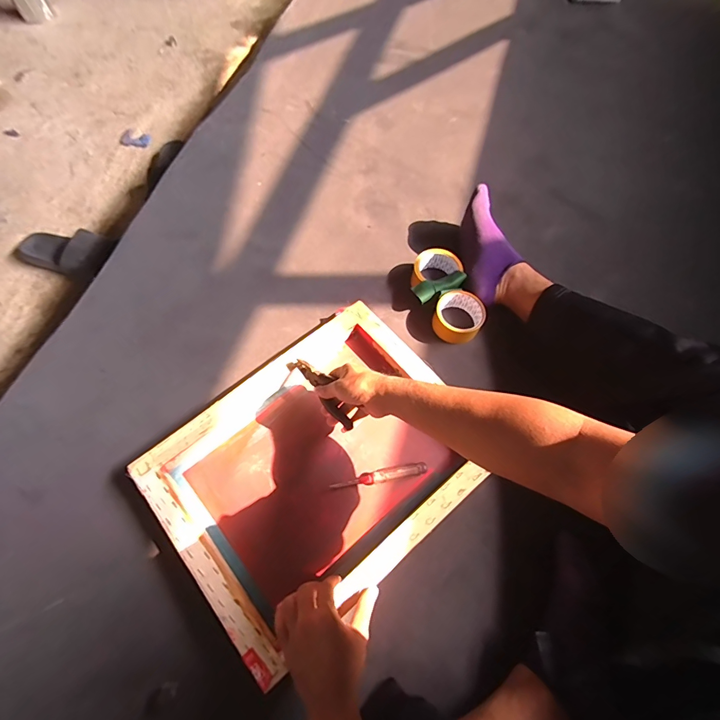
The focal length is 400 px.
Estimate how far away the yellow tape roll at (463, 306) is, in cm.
74.9
